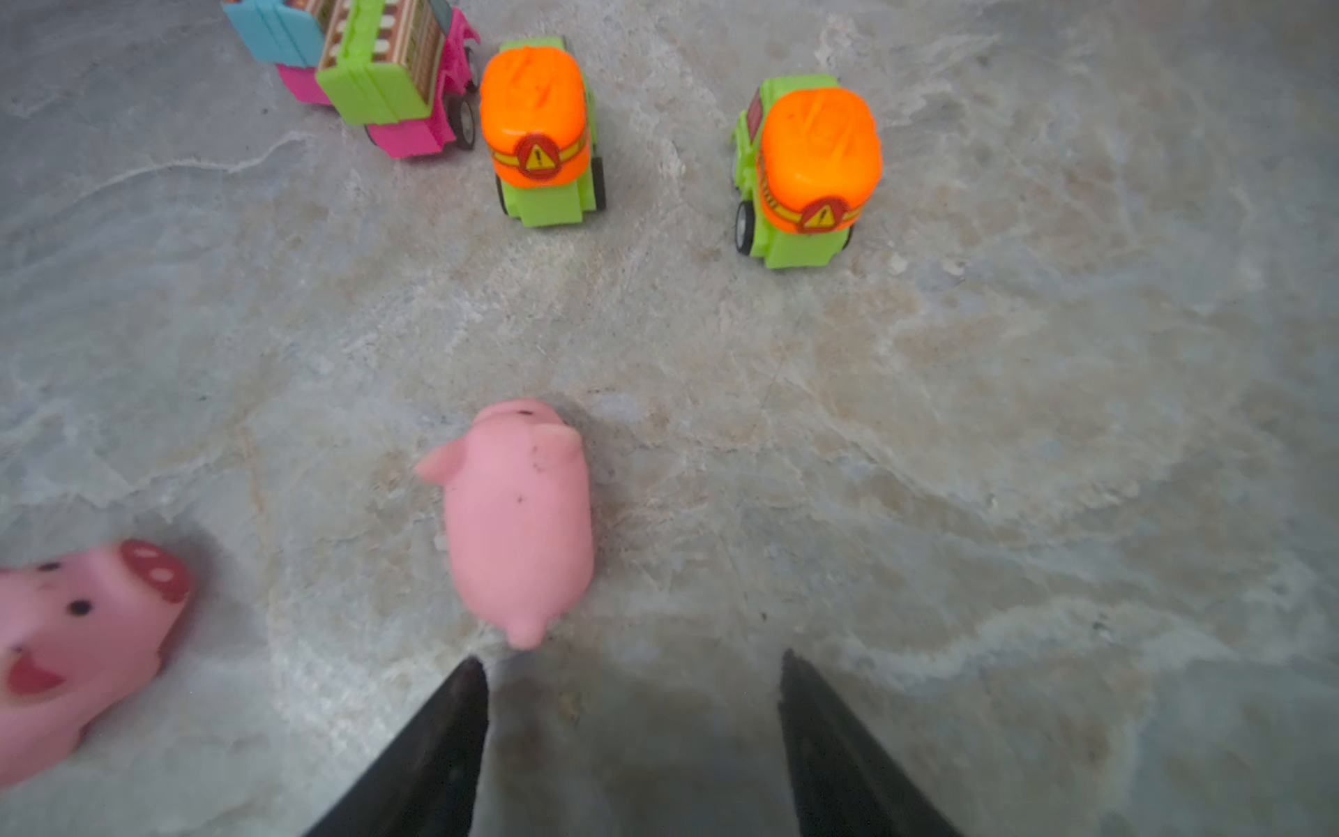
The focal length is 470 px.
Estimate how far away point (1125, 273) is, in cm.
13.6
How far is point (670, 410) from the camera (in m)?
0.124
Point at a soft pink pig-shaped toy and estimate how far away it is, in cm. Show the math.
Position in the image: (513, 478)
Edges: (449, 548), (589, 500)
Size in pixels = sqrt((589 - 449)^2 + (548 - 500)^2) = 148 px
Real size ≈ 2.9 cm
Depth = focal length * real size / size in pixels = 470 * 2.9 / 148 = 9.2 cm
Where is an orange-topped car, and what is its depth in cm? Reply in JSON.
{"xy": [806, 132], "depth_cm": 10.6}
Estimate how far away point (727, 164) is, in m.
0.149
